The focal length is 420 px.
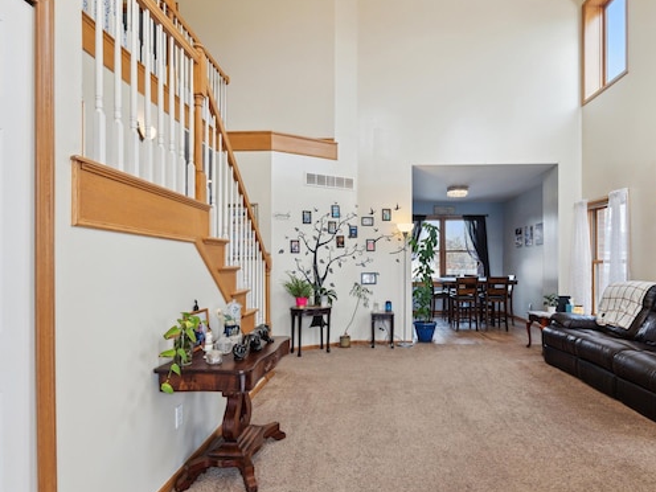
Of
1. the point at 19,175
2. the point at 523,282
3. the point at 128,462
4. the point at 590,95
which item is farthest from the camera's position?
the point at 523,282

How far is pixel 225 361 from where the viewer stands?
2205 mm

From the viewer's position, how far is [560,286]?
237 inches

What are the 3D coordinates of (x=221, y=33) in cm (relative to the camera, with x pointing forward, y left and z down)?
(645, 156, -315)

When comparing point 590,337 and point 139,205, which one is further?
point 590,337

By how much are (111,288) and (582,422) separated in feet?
10.4

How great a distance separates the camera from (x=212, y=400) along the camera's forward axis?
286cm

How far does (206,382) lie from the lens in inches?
81.0

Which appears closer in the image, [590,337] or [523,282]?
[590,337]

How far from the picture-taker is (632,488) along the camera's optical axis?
2046 millimetres

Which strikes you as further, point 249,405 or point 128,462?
point 249,405

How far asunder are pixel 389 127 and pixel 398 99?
44cm

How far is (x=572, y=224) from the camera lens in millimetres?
5910

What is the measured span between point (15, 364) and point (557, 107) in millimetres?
6811

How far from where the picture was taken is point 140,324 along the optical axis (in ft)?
6.48

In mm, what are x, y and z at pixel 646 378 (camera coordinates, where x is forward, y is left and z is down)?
(2956, -2373, 991)

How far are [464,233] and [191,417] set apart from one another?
843cm

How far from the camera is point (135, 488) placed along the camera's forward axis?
191 centimetres

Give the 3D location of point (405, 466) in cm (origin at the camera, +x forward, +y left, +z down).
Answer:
(238, -45, 127)

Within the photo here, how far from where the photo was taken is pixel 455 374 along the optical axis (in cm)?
431

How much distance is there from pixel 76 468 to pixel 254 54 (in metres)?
6.06

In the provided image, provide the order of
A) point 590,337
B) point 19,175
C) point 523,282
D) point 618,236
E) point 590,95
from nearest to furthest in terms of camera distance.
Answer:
point 19,175 → point 590,337 → point 618,236 → point 590,95 → point 523,282

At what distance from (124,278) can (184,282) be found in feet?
1.87
